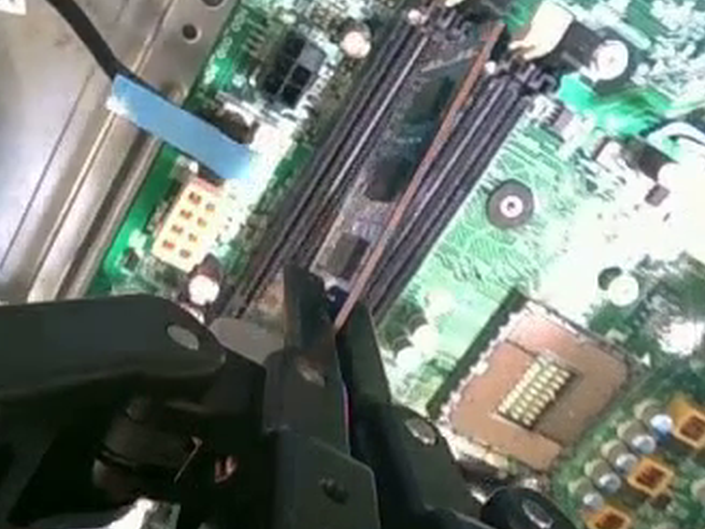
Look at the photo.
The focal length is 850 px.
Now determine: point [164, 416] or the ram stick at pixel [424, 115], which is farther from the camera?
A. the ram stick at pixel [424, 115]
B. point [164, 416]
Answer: A.
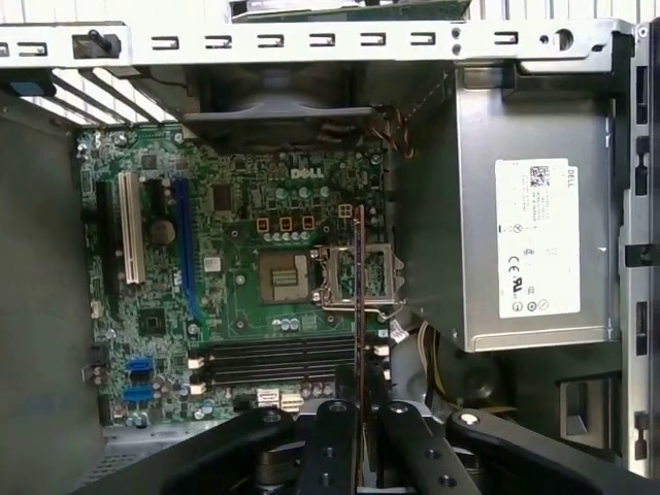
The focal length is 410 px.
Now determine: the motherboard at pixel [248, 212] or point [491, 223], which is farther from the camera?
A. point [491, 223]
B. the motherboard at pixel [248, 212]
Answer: B.
